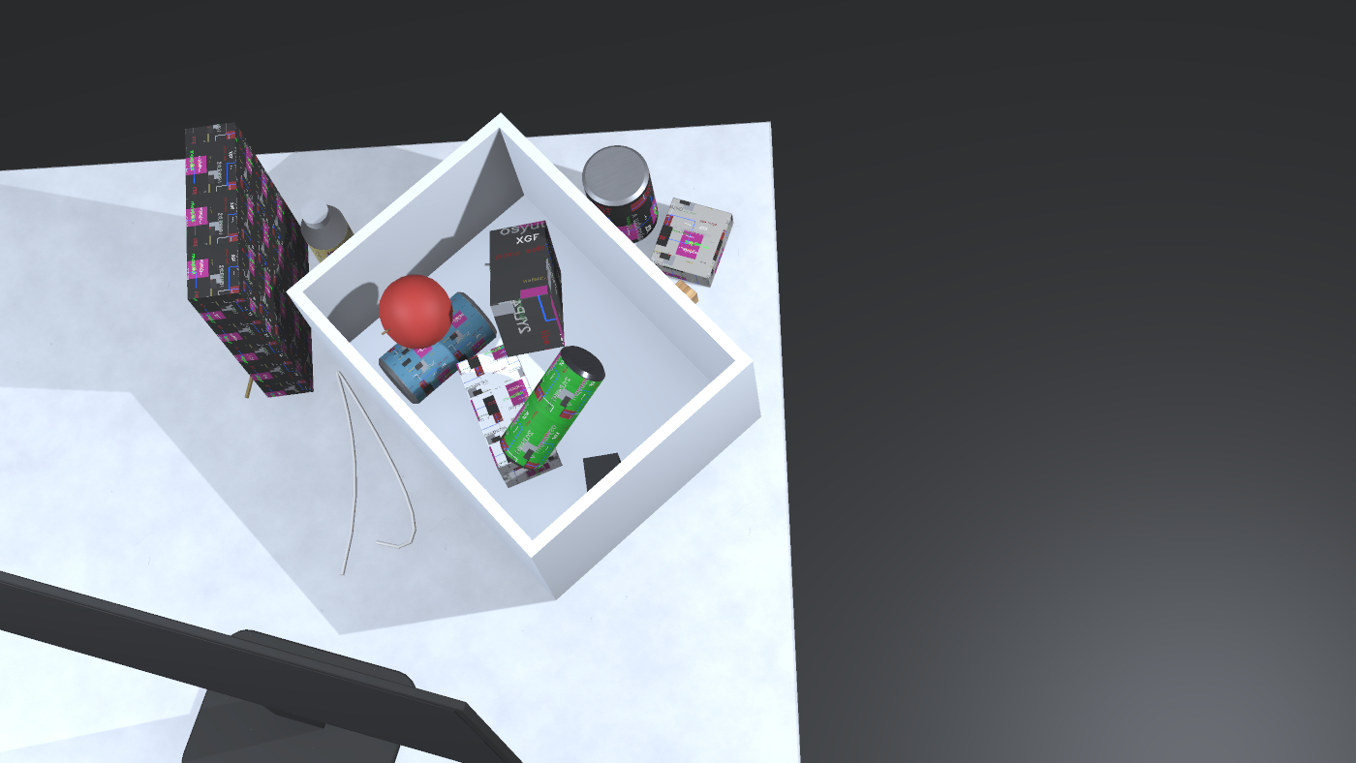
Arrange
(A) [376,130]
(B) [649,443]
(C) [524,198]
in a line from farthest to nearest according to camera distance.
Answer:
(A) [376,130]
(C) [524,198]
(B) [649,443]

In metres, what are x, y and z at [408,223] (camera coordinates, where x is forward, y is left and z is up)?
(2.151, 0.291, 0.171)

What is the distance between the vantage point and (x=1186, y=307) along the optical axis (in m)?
2.862

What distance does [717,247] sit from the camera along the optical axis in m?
2.227

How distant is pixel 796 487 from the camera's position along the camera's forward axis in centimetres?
281.9

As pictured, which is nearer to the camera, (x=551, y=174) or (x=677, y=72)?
(x=551, y=174)

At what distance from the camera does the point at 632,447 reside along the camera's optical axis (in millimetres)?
2178

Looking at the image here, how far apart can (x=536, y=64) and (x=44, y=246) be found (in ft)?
3.228

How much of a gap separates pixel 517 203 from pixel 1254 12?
1.331m

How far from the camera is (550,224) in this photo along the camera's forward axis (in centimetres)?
228.2

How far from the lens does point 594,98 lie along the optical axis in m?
3.067

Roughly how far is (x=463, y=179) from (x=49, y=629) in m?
0.647

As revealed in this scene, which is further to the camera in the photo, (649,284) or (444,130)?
(444,130)

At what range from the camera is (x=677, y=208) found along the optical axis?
2.248 m

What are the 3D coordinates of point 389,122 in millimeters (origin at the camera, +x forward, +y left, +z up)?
(3084, 446, 401)

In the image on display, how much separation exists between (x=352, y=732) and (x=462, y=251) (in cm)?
56.0

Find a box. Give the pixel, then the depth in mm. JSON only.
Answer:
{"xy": [692, 241], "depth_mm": 2232}

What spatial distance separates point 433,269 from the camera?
2270 mm
